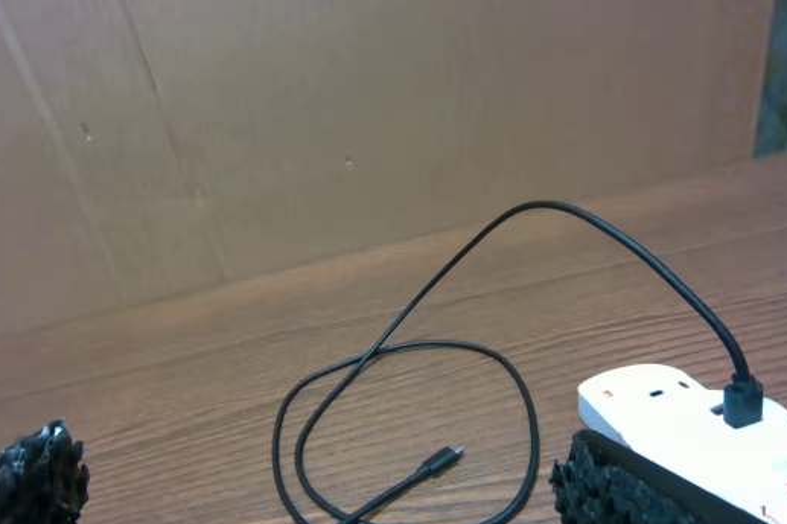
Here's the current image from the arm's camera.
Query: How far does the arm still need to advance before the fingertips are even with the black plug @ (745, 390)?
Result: 3.8 in
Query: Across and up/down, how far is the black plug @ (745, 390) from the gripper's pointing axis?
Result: 6.9 in right, 2.4 in down
